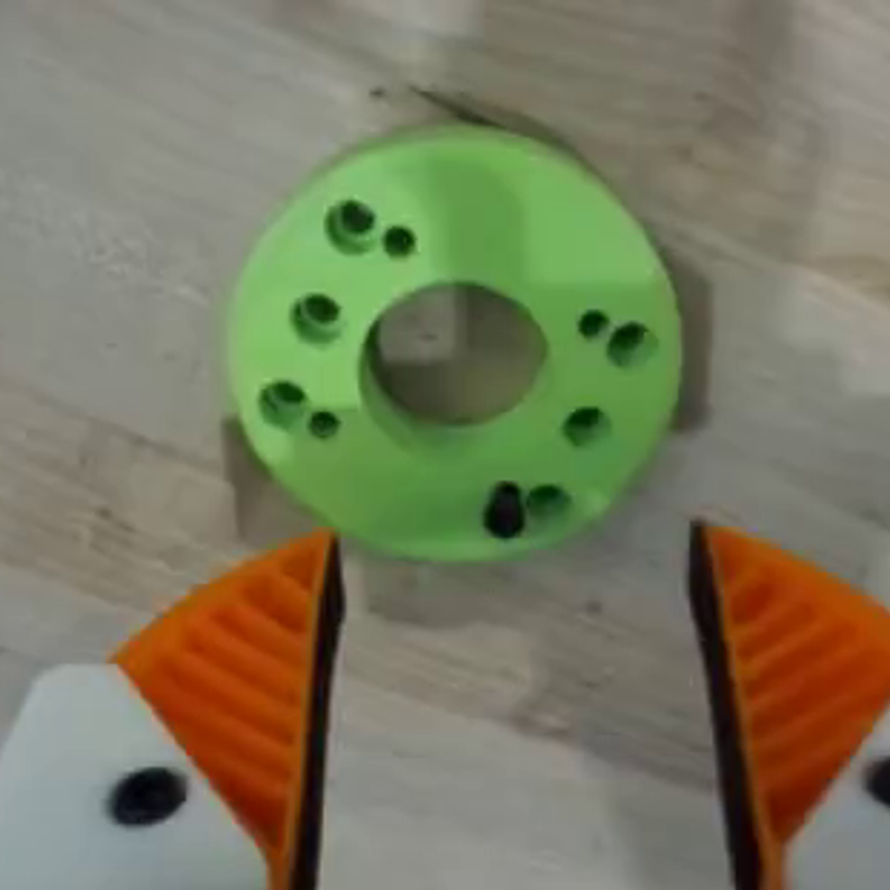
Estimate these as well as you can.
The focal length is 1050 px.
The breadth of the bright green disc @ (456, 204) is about 9 cm.
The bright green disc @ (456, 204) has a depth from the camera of 19 cm.
